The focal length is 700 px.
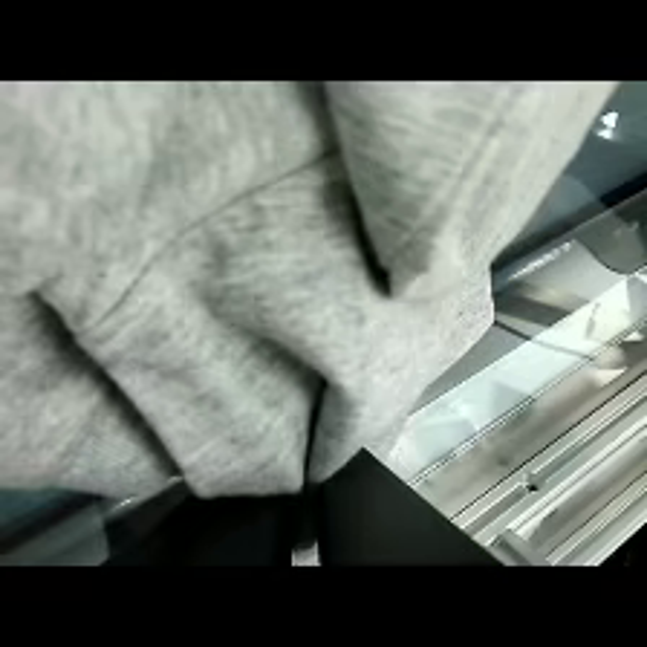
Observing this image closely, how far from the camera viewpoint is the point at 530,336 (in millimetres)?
283

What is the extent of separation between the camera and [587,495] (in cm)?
44.5

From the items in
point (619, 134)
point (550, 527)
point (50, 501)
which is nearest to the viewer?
point (50, 501)

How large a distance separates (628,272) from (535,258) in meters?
0.053

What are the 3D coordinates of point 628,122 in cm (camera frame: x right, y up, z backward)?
(12.8, 8.4, -27.3)

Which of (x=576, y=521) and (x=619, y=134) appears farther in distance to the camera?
(x=576, y=521)

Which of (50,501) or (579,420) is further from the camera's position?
(579,420)

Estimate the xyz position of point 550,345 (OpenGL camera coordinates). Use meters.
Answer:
(0.106, -0.004, -0.294)

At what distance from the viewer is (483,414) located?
28.9 cm

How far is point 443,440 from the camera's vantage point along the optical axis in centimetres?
28.0

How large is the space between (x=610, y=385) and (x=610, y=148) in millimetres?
137

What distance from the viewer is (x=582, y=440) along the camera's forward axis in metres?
0.355

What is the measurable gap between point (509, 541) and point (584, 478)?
0.064 m

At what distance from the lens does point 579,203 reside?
0.286 meters

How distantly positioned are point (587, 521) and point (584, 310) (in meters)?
0.223

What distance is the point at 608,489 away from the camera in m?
0.462

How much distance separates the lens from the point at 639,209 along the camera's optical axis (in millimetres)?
315

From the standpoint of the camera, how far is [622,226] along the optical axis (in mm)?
310

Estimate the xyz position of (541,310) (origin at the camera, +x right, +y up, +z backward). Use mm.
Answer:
(99, 10, -287)

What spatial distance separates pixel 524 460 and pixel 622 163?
14.8 centimetres

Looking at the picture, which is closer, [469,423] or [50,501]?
[50,501]

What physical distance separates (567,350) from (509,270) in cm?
5.4

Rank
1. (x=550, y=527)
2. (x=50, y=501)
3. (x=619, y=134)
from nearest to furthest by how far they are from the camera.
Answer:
(x=50, y=501) < (x=619, y=134) < (x=550, y=527)
